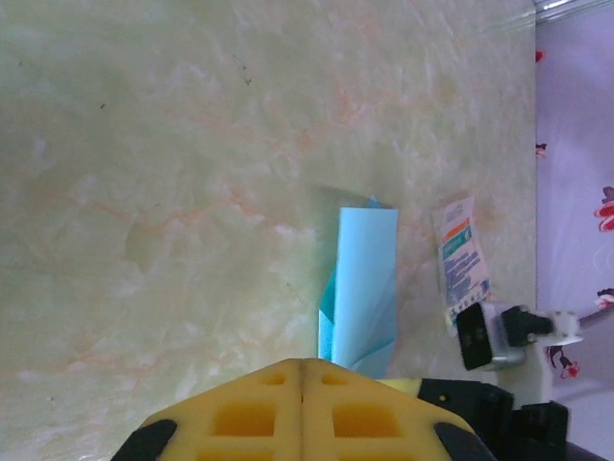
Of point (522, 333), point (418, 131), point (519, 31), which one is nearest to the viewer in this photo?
point (522, 333)

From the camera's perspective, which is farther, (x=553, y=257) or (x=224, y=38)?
(x=553, y=257)

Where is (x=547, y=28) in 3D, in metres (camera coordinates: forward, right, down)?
(0.726, 0.429, -0.361)

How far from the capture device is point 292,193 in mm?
235

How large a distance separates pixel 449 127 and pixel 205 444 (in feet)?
1.334

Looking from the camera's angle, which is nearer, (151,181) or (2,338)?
(2,338)

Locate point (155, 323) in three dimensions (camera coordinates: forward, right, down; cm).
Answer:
(17.0, -6.4, 3.9)

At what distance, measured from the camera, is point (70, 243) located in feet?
0.479

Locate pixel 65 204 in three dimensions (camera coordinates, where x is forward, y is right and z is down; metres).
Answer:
(0.145, -0.088, -0.009)

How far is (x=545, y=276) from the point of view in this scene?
0.689 meters

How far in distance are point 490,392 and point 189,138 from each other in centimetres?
20.8

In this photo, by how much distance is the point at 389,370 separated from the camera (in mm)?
310

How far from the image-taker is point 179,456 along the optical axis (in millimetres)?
56

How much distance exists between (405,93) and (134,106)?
0.789 feet

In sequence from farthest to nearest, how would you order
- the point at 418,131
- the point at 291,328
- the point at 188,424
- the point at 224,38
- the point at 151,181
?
the point at 418,131
the point at 291,328
the point at 224,38
the point at 151,181
the point at 188,424

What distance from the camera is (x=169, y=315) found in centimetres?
17.5

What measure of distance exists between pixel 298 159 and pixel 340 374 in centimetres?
17.3

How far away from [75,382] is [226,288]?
0.074m

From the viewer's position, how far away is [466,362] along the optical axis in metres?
0.273

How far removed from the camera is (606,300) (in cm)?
62.9

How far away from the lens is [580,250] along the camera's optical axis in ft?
2.160

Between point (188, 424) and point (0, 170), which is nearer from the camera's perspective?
point (188, 424)

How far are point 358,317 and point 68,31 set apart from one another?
21.3cm
